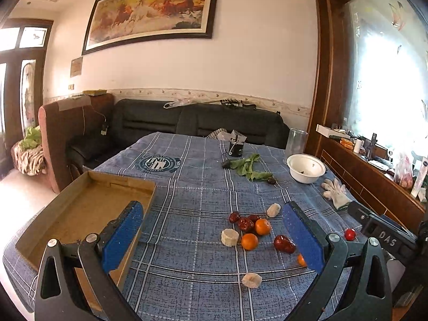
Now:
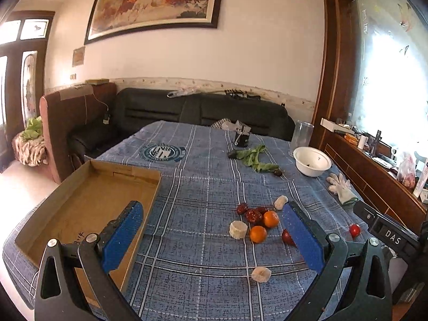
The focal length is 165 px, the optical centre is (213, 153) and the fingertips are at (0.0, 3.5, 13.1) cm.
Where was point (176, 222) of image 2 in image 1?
[169, 230]
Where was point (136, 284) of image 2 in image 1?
[131, 288]
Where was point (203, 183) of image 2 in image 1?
[197, 193]
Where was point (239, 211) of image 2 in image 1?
[232, 219]
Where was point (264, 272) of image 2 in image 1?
[254, 278]
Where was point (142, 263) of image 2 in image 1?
[136, 269]
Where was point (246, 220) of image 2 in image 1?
[238, 228]
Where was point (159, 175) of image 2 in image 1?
[154, 186]
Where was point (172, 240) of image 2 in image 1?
[165, 248]
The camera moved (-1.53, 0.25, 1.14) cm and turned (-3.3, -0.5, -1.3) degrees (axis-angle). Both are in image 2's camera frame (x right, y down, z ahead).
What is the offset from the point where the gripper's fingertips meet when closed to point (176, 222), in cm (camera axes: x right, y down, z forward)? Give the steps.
Match in image 1: (169, 230)
Lens distortion: too large to triangulate
Estimated depth: about 28.4 cm
Right of the camera: about -6.9 cm
Down from the camera: about 12.8 cm
Offset = (right, down, depth) - fingertips = (-6.9, 12.8, 28.4) - (0.0, 3.5, 13.1) = (-6.9, 9.3, 15.3) cm
Would the fingertips close on that exact spot? no
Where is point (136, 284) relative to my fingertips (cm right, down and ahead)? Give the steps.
Match in image 1: (131, 288)
Lens distortion: too large to triangulate
Estimated depth: about 15.6 cm
Right of the camera: about -10.6 cm
Down from the camera: about 18.1 cm
Offset = (right, down, depth) - fingertips = (-10.6, 18.1, 15.6) - (0.0, 3.5, 13.1) = (-10.6, 14.6, 2.5) cm
Would the fingertips close on that exact spot? no
